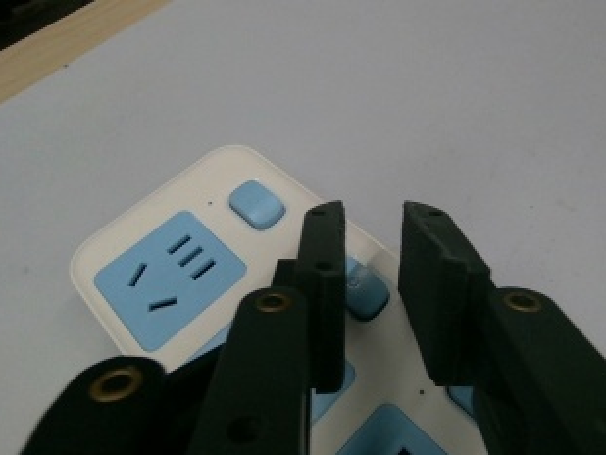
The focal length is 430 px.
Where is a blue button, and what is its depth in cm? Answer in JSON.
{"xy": [365, 293], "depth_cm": 9.9}
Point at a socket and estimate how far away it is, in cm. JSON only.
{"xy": [169, 277], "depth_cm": 12.1}
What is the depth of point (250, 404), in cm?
5.2
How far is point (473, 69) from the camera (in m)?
0.199
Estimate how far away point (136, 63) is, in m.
0.226
